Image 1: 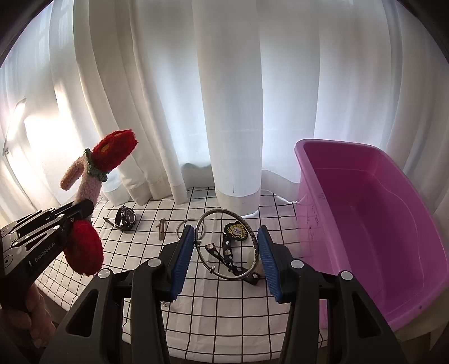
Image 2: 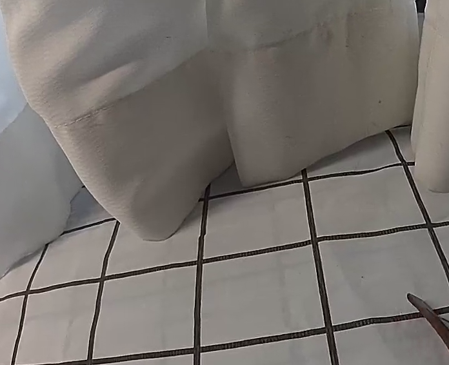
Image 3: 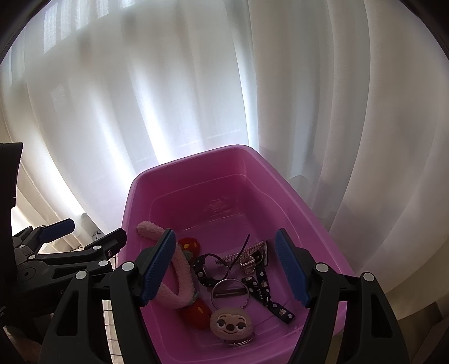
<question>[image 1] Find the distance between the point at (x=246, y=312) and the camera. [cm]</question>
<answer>~25.7 cm</answer>
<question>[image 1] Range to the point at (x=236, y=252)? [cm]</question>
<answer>~35.8 cm</answer>
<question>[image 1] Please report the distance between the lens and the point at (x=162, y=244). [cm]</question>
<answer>~38.4 cm</answer>
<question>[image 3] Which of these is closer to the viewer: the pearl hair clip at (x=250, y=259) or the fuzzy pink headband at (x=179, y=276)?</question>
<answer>the fuzzy pink headband</answer>
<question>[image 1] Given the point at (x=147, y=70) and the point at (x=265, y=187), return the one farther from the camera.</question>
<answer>the point at (x=265, y=187)</answer>
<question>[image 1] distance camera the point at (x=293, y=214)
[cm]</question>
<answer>~41.6 cm</answer>
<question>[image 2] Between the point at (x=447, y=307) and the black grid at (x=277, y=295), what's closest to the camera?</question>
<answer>the point at (x=447, y=307)</answer>
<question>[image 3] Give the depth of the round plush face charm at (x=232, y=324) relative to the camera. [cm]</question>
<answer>~23.6 cm</answer>
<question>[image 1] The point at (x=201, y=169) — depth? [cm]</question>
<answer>~48.5 cm</answer>
